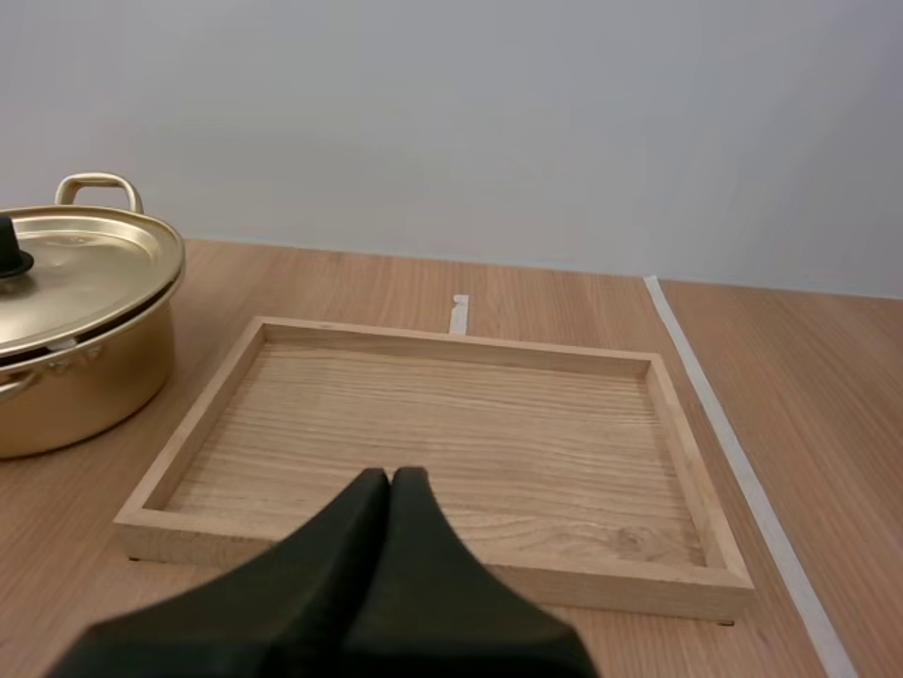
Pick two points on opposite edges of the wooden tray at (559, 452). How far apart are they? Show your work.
Physical size ≈ 25.8 cm
Edges: (172, 437), (713, 489)
Size in pixels = √((713 − 172)² + (489 − 437)²) = 543 px
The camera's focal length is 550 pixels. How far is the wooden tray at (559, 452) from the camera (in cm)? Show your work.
Distance from the camera = focal length × physical size ÷ size in pixels = 550 × 25.8 ÷ 543 = 26.1 cm
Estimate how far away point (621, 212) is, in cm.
44.5
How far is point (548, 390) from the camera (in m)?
0.330
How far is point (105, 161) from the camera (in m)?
0.447
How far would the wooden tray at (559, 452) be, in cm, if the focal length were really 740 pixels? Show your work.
Distance from the camera = focal length × physical size ÷ size in pixels = 740 × 25.8 ÷ 543 = 35.2 cm
